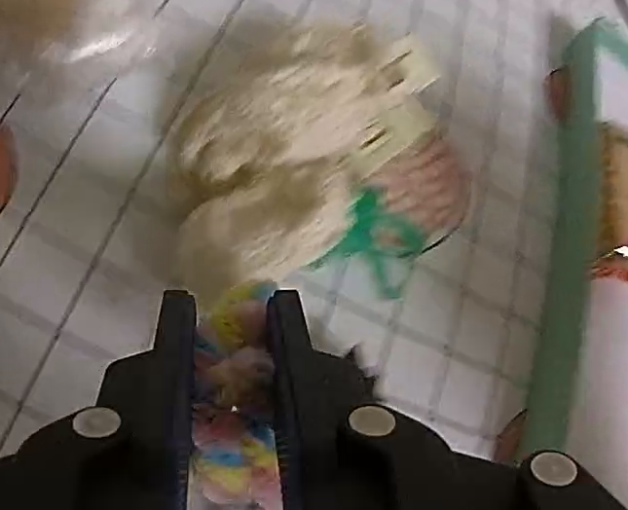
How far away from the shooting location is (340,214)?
7.24 inches

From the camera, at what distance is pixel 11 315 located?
0.184 meters

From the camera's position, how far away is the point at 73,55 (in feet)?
0.600

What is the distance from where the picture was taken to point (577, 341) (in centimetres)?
24.7

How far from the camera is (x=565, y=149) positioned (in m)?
0.323

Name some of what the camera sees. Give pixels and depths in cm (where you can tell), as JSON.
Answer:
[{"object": "cream scrunchie", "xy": [276, 158], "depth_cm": 18.1}, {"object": "green tie", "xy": [373, 247]}, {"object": "pastel scrunchie", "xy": [227, 364], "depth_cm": 11.4}]

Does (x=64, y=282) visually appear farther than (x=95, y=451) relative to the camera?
Yes

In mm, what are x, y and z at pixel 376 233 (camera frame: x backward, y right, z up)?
(-253, 26, 9)

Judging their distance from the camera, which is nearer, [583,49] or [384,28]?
[384,28]

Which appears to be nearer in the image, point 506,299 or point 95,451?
point 95,451

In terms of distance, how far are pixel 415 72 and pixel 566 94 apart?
164 millimetres

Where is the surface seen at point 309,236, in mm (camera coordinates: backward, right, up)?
(-174, -1, 5)

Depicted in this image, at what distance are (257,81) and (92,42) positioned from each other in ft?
0.200

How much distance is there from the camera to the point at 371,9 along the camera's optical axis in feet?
0.973

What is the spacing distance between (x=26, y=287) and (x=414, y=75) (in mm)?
169

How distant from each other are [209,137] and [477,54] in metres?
0.196

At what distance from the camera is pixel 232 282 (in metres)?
0.167

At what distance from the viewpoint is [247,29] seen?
0.259 metres
